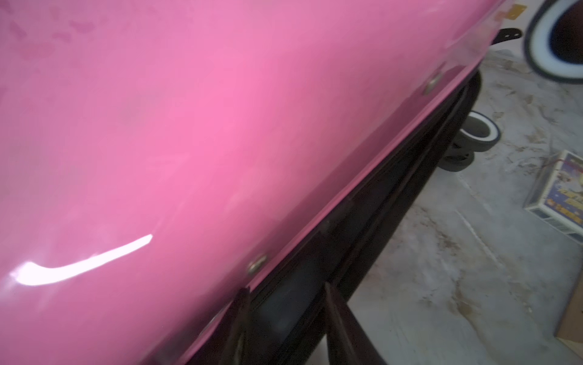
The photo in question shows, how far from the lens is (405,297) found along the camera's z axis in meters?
0.216

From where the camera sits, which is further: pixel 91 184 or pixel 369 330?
pixel 369 330

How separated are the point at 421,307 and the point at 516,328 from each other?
0.087 metres

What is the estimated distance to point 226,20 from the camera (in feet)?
0.202

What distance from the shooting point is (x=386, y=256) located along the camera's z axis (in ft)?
0.764

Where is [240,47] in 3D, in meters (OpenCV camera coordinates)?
(-0.014, -0.038, 0.062)

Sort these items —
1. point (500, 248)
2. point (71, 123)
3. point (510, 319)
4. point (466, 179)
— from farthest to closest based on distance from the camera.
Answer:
point (466, 179) → point (500, 248) → point (510, 319) → point (71, 123)

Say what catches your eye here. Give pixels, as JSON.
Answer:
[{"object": "dark seam band", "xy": [378, 189]}, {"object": "small card box", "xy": [565, 192]}]

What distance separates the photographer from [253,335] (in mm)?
96

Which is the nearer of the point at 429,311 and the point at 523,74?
the point at 429,311

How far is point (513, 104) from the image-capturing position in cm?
29.6

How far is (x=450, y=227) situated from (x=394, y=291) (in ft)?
0.323

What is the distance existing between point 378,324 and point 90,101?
0.867 feet

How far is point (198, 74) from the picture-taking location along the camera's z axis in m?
0.060

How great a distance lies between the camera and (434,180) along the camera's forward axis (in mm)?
262

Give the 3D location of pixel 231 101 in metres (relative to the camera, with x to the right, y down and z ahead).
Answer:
(-0.017, -0.022, 0.062)

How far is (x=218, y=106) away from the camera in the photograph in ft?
0.200

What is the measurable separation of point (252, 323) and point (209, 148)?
0.258 ft
